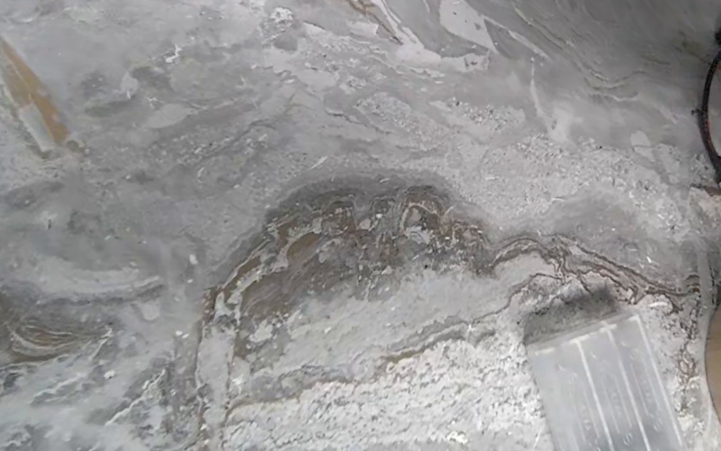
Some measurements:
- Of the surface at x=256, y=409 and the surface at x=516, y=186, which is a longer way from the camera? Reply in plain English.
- It would be the surface at x=516, y=186.
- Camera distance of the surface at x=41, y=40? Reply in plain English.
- Roughly 25.5 centimeters from the viewpoint.
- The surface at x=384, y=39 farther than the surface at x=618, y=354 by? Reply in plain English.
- Around 3.8 centimeters deeper.
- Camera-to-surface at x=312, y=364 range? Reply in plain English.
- I'd estimate 24.1 centimeters.
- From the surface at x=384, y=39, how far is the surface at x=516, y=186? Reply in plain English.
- Roughly 9.1 centimeters in a straight line.
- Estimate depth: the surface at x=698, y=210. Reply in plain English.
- 28.2 centimeters, roughly.
